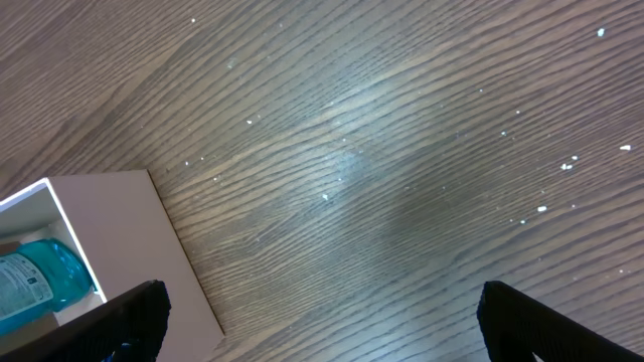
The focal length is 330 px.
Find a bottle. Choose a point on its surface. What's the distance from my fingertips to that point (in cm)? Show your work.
Where the fingertips would meet: at (318, 299), depth ≈ 9.5 cm
Bottle: at (45, 280), depth ≈ 31.0 cm
Forward = object depth - fingertip depth = 31.0 - 9.5 = 21.5 cm
Right of the fingertips ≈ -26.2 cm
Down from the fingertips ≈ 6.2 cm
Distance = sqrt(forward^2 + right^2 + down^2) = sqrt(21.5^2 + (-26.2)^2 + 6.2^2) = 34.5 cm
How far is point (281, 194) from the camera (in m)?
0.30
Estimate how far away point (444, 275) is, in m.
0.28
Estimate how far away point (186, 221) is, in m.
0.33
